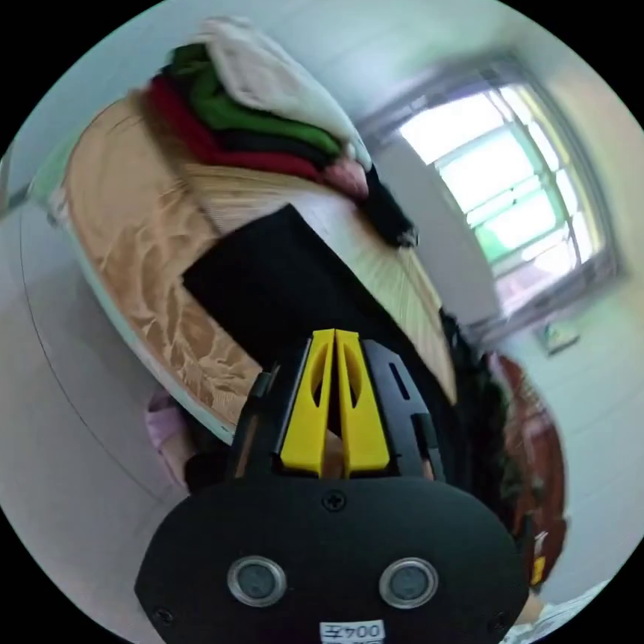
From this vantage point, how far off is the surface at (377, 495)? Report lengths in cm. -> 4.2
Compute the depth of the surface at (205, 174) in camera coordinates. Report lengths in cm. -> 28.2
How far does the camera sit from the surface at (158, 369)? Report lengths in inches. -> 10.5
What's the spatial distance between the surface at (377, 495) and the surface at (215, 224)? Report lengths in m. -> 0.334
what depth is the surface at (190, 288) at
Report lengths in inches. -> 9.2
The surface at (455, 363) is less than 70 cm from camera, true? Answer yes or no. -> no
